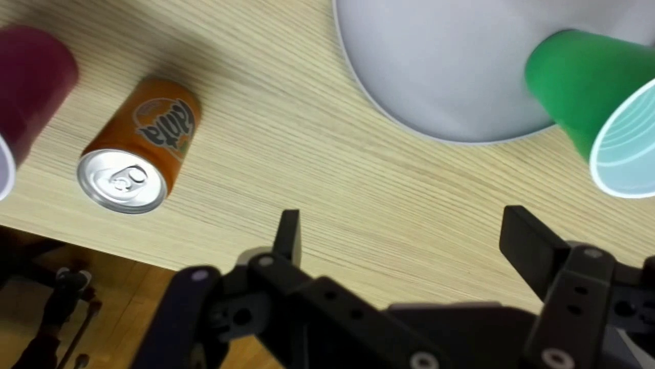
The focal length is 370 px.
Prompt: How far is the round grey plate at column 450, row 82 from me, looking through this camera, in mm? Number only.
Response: 314

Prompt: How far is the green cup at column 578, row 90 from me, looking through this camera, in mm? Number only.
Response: 239

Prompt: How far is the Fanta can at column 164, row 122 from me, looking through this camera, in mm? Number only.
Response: 260

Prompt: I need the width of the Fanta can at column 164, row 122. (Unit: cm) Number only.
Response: 5.6

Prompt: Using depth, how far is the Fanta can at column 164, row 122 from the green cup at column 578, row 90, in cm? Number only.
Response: 27.5

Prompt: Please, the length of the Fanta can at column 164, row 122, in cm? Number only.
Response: 11.1

